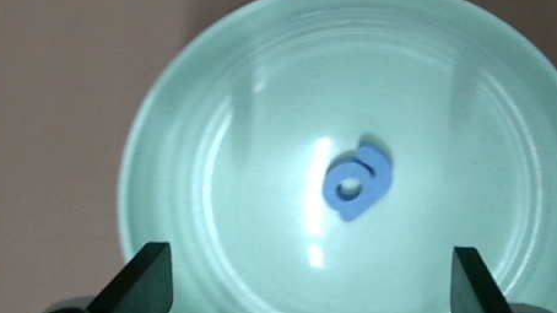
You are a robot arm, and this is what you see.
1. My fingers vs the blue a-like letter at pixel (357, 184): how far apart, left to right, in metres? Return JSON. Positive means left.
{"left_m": -0.017}
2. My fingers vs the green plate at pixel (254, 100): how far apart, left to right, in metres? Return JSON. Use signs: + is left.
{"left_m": 0.028}
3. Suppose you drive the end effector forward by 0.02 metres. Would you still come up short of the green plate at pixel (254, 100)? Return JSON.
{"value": true}
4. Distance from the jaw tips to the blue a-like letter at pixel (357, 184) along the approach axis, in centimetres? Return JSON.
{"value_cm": 5.2}
